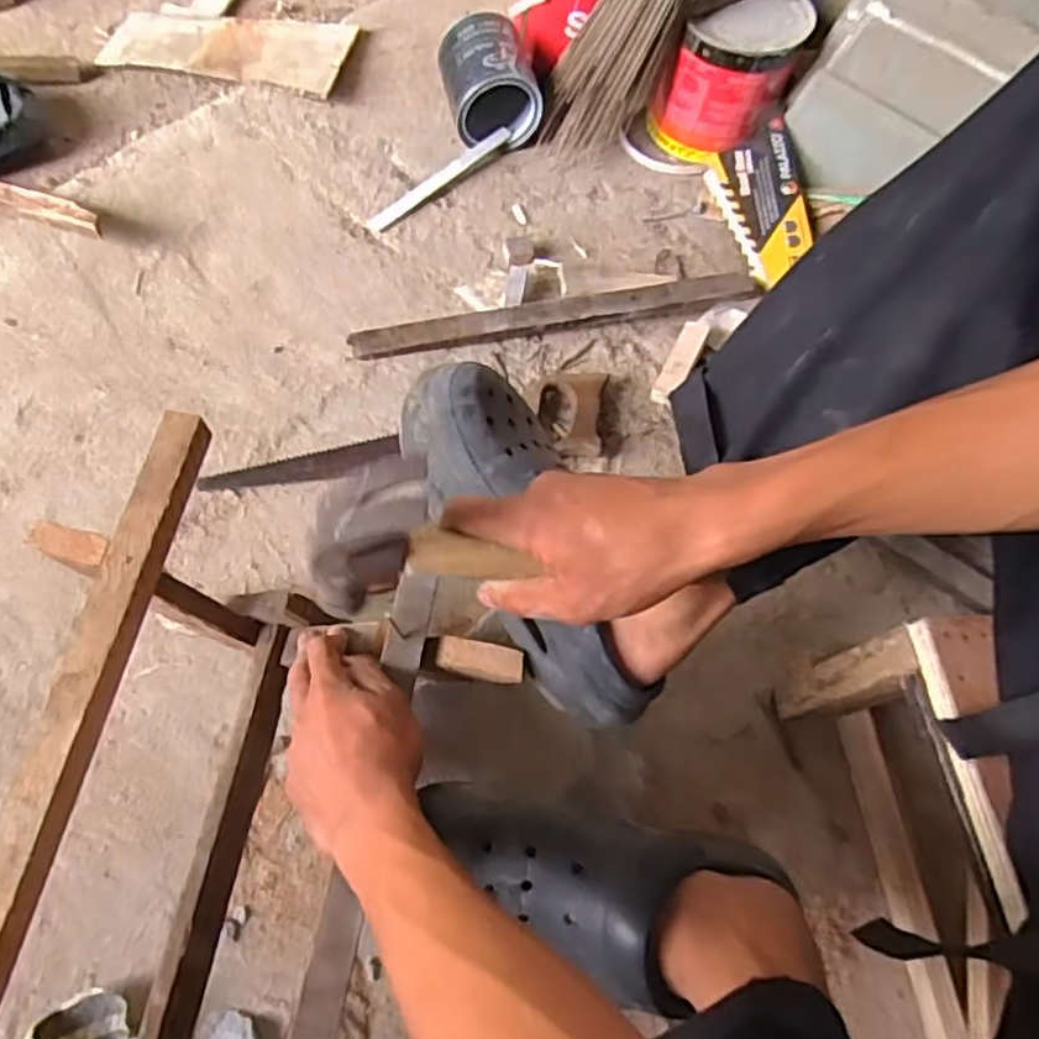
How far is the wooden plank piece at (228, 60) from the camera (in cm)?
108.4
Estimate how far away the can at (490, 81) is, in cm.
99.3
